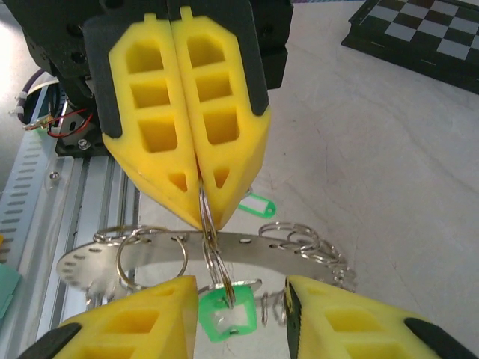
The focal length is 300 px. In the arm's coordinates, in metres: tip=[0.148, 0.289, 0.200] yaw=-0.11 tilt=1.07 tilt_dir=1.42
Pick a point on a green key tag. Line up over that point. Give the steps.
Green key tag: at (255, 205)
Where the gripper would land: (224, 350)
Error right in the image ≈ 0.032 m
Error up in the image ≈ 0.139 m
Image right, in the arm's axes = (cos(yaw), sin(yaw)) = (cos(-0.11), sin(-0.11)) = (0.994, -0.110)
Image up, in the arm's axes = (-sin(yaw), cos(yaw)) = (0.110, 0.994)
Move = error right × image right + error up × image up = 0.032 × (0.994, -0.110) + 0.139 × (0.110, 0.994) = (0.047, 0.135) m
Goal = tip + move = (0.148, 0.289) + (0.047, 0.135) = (0.195, 0.424) m
Length of the move = √(0.047² + 0.135²) = 0.143 m
Lined up before the move (within 0.02 m)? 0.143 ≥ 0.02, so no
